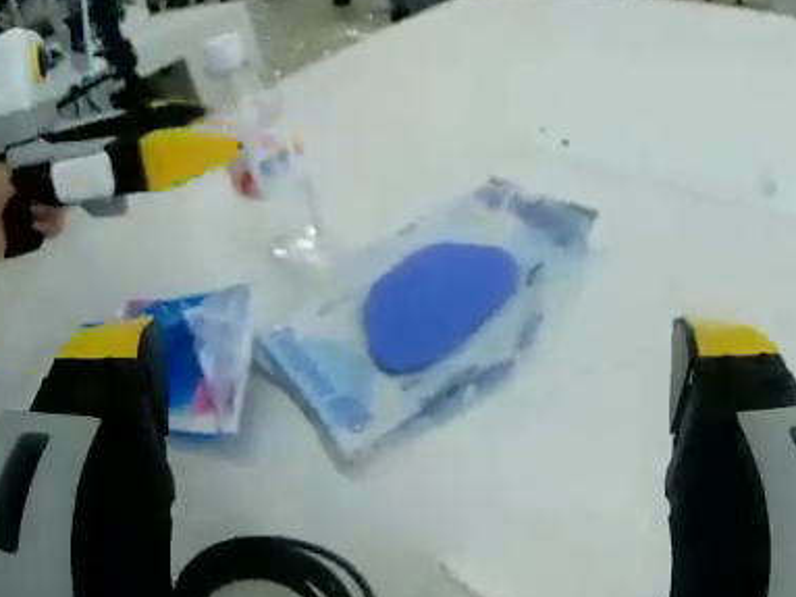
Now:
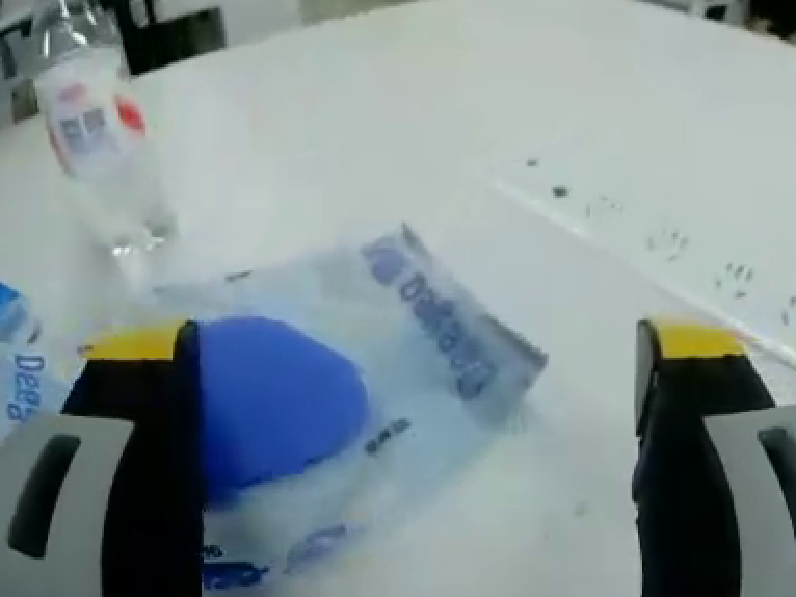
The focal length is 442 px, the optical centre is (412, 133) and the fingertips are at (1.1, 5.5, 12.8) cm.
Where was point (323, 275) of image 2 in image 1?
[454, 216]
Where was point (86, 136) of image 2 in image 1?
[278, 166]
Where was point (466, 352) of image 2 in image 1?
[555, 223]
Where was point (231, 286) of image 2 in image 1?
[404, 236]
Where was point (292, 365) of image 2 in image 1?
[466, 260]
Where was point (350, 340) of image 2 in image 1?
[491, 238]
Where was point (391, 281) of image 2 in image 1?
[500, 205]
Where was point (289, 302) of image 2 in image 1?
[446, 232]
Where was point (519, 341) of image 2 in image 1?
[581, 208]
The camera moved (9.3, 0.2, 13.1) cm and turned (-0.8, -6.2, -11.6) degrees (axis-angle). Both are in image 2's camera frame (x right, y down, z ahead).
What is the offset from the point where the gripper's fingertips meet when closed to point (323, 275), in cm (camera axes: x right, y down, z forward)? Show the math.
Same point in image 1: (454, 216)
Lens distortion: small
Corrected for the turn = (454, 216) rotated by (0.8, 6.2, 11.6) degrees = (485, 222)
Shift in x = 485 − 323 = 162 px
Pixels from centre = 485 − 412 = 73 px
Depth = (focal length × move right − pixels from centre × move ahead) / shift = (442 × 9.3 − 73 × 13.1) / 162 = (4110.6 − 956.3) / 162 = 3154.3 / 162 = 19.5 cm
Right of the camera ≈ -4.1 cm
Down from the camera ≈ 6.6 cm
Offset = (right, down, depth) − fingertips = (-4.1, 6.6, 19.5) − (1.1, 5.5, 12.8) = (-5.2, 1.1, 6.7) cm
Is that point where the fingertips would close? no
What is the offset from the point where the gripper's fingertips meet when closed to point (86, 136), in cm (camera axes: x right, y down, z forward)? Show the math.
Same point in image 1: (278, 166)
Lens distortion: too large to triangulate
Estimated depth ≈ 17.2 cm
Right of the camera ≈ -15.9 cm
Down from the camera ≈ 0.2 cm
Offset = (right, down, depth) − fingertips = (-15.9, 0.2, 17.2) − (1.1, 5.5, 12.8) = (-17.0, -5.3, 4.4) cm
Is that point where the fingertips would close? no
